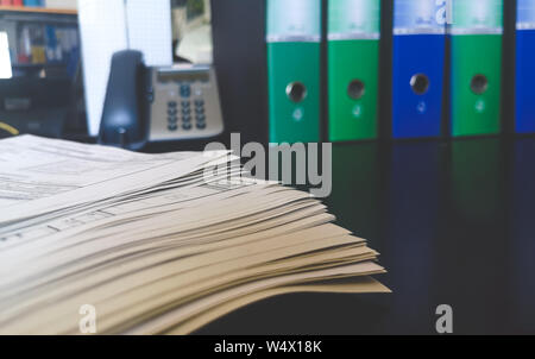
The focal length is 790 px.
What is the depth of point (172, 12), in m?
1.474
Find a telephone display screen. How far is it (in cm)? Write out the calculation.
Position in the image: (183, 76)
Opposite edges: (158, 76), (208, 76)
Size in the image = 208 − 158 = 50 px
Actual size ≈ 8.5 cm
Distance = focal length × actual size ÷ size in the image = 790 × 8.5 ÷ 50 = 134.3 cm
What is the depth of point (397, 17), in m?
1.319
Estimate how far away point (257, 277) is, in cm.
69.6
